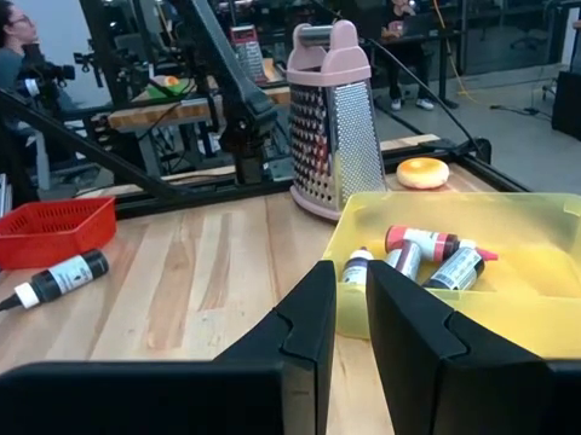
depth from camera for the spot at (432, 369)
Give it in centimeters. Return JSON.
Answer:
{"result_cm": 6}
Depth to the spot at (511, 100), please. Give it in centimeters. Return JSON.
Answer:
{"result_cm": 390}
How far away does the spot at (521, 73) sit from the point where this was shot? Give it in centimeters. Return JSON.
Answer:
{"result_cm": 424}
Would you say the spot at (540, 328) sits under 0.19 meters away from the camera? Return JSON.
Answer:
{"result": false}
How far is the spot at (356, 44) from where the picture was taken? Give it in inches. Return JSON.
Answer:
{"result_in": 19}
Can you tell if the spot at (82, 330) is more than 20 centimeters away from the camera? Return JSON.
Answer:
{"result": true}
